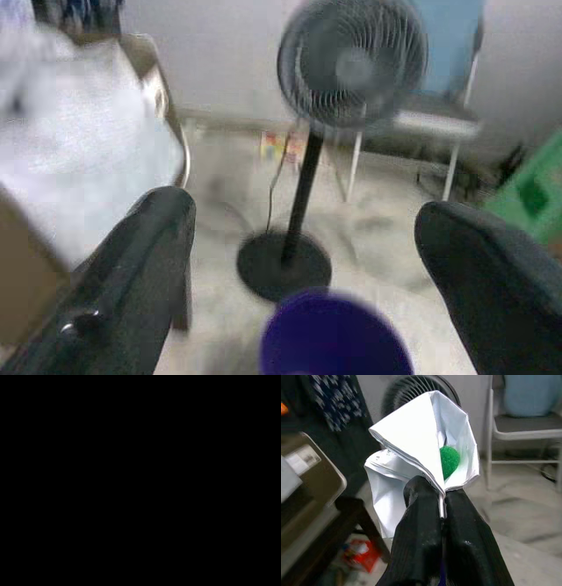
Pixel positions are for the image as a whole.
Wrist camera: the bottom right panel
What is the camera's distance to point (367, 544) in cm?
89.3

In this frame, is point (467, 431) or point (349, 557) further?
point (349, 557)

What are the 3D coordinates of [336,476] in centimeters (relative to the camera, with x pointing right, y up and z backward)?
(-28.0, 1.5, -59.0)

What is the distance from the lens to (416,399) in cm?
10.3

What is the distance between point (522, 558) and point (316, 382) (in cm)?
136.7

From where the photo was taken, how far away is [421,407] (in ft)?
0.330

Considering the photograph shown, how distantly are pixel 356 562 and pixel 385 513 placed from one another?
2.814 feet

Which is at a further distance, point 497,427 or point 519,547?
point 497,427

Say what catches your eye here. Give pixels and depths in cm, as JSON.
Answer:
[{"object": "crumpled white paper", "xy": [422, 450], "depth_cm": 8.5}, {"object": "small green ball", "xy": [448, 460], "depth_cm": 9.9}]

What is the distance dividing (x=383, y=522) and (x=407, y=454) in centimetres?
5.7

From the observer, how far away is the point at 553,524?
0.908 metres

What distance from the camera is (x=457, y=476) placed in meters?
0.091

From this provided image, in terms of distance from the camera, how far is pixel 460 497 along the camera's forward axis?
0.074 metres

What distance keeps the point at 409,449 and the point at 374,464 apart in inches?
1.66

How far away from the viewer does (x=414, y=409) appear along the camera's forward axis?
99 millimetres

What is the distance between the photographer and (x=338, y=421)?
1049 mm

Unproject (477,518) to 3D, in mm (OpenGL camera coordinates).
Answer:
(20, -14, -66)

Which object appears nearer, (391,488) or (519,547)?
(391,488)
